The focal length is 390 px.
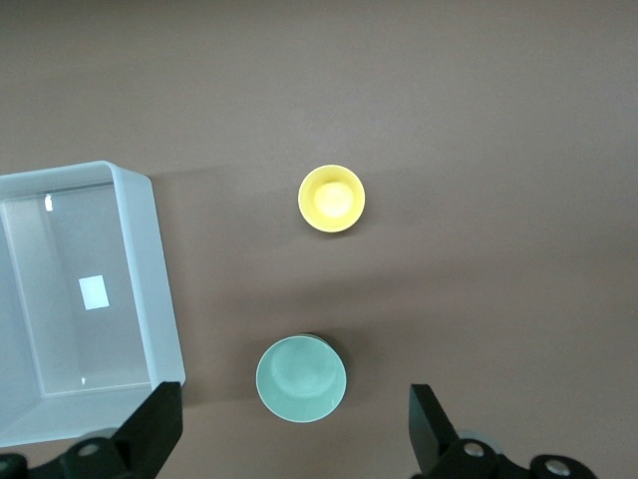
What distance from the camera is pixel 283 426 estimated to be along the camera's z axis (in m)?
0.562

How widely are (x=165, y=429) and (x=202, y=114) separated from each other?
1.520 feet

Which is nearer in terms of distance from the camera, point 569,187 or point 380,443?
point 569,187

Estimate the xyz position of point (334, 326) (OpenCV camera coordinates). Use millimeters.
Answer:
(17, 116, 542)

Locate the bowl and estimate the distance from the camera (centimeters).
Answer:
[300, 379], 55.3 centimeters

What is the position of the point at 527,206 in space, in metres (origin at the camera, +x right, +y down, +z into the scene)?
(0.275, -0.050, 0.514)

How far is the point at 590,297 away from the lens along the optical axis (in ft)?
1.717

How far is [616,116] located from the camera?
0.497m

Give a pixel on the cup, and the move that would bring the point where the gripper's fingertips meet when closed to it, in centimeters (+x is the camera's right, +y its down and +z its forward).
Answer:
[332,199], offset (2.4, -12.0, 33.6)

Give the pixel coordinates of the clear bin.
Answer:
[140, 289]

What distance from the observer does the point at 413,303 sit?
1.752 feet

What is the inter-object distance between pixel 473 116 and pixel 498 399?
0.394 metres

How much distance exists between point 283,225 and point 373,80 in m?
0.225

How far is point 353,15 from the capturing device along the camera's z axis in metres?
0.496

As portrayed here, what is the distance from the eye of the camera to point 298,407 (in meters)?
0.537

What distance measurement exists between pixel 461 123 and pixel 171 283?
451 millimetres

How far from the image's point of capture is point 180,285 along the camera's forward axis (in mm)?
545

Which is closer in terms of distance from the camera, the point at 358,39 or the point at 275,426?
the point at 358,39

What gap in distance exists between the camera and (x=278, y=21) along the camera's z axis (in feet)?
1.643
